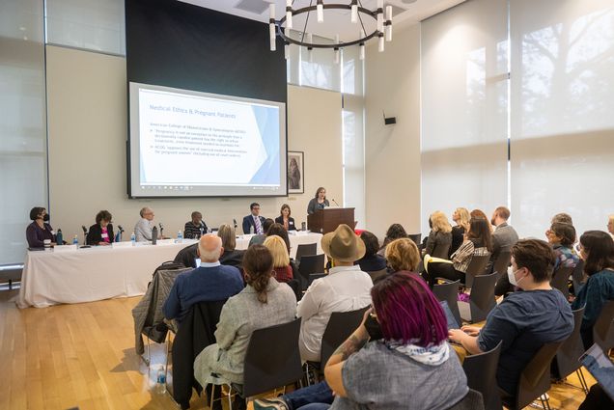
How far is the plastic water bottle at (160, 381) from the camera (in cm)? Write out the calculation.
Opposite edges: (161, 365), (160, 393)
True size ≈ 21.5 cm
Size in pixels = sqrt((161 - 160)^2 + (393 - 365)^2) = 28 px
Focal length ≈ 410 px
Distance from the camera = focal length * true size / size in pixels = 410 * 21.5 / 28 = 314.8 cm
